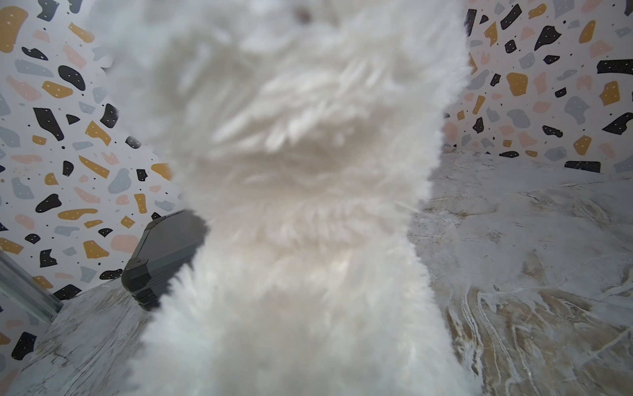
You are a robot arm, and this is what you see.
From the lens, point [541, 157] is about 582 millimetres away.
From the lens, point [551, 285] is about 297 millimetres away.
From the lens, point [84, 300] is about 518 millimetres away.
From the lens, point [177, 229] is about 471 millimetres away.
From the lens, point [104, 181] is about 516 millimetres away.
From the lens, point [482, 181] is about 519 millimetres away.
